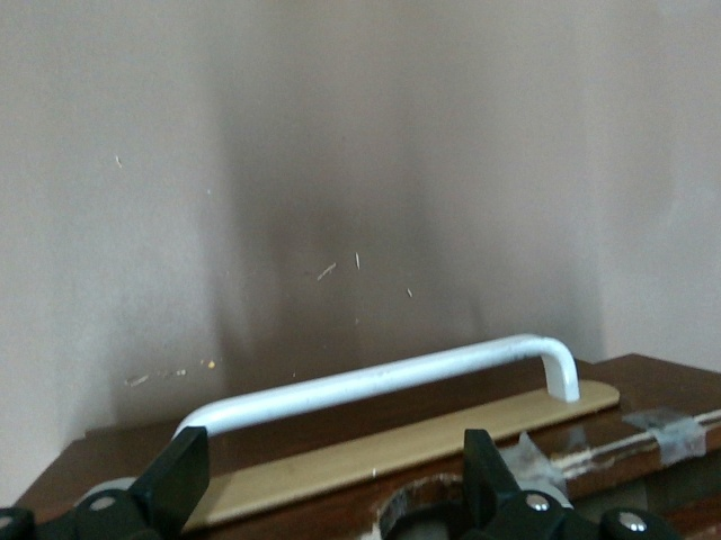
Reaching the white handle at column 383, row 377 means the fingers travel 0.019 m right, 0.016 m up and 0.025 m forward.
